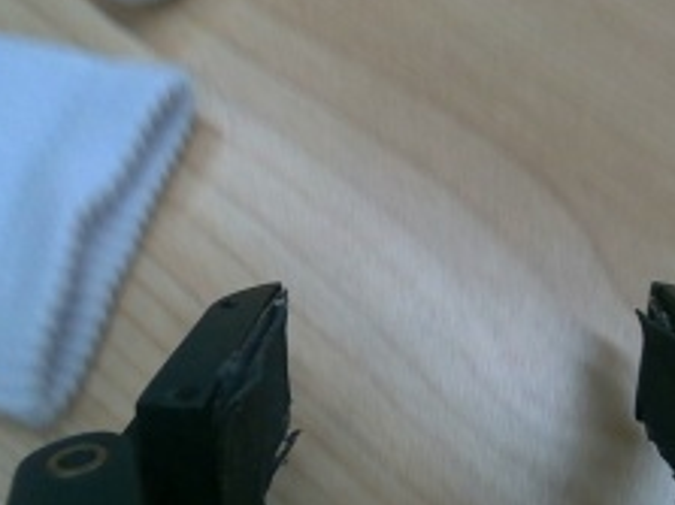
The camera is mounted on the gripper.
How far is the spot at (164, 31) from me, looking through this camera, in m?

0.150

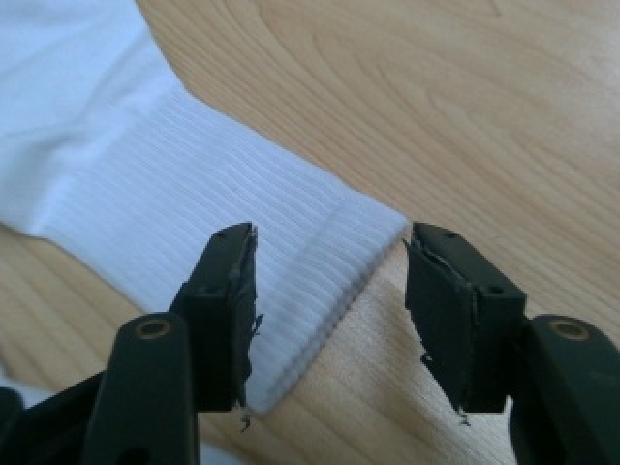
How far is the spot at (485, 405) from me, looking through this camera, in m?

0.076

